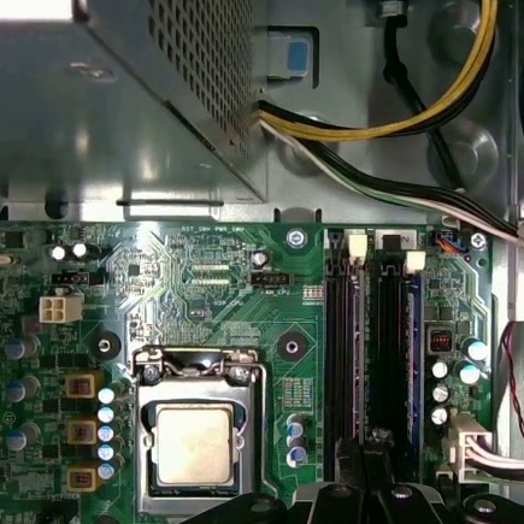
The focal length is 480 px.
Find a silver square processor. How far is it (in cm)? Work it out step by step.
Position in the image: (192, 433)
Edge pixels: (192, 404), (192, 486)
Size in the image = 486 - 404 = 82 px
True size ≈ 3.2 cm
Distance from the camera = focal length * true size / size in the image = 480 * 3.2 / 82 = 18.7 cm
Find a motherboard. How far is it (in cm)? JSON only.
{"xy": [148, 371], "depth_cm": 18.8}
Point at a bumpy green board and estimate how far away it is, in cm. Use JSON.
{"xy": [175, 287], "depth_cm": 19.2}
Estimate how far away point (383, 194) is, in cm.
18.8
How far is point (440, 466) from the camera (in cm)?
18.5
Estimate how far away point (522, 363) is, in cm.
20.7
